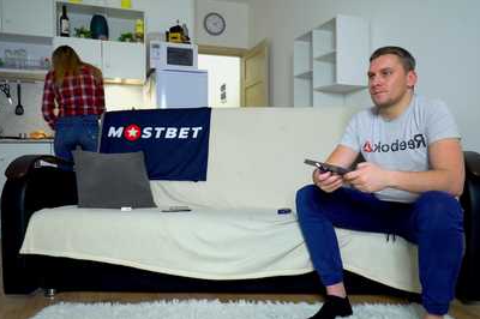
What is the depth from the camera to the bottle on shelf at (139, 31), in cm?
415.2
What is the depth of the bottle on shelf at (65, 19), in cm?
385.9
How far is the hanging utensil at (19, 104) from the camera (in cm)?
382.0
